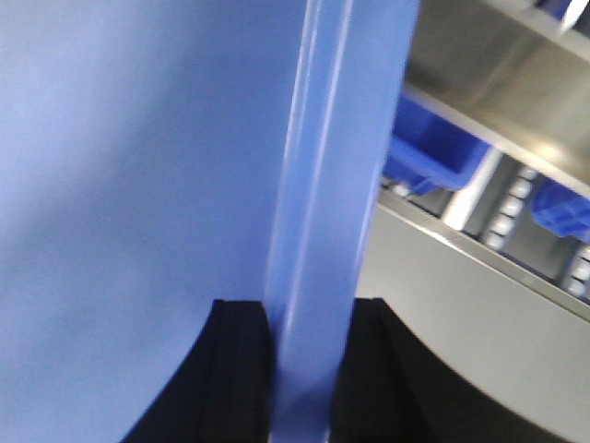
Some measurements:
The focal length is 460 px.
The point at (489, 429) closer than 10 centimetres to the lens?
Yes.
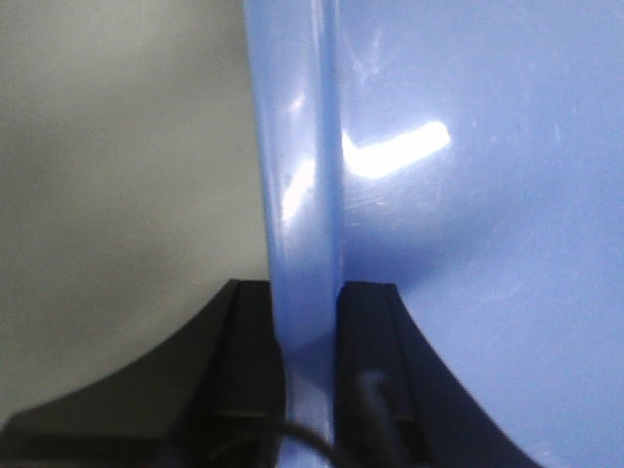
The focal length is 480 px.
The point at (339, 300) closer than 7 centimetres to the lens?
No.
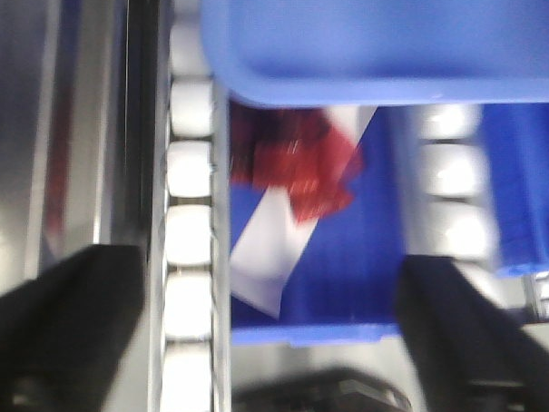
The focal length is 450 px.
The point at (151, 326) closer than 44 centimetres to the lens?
Yes.
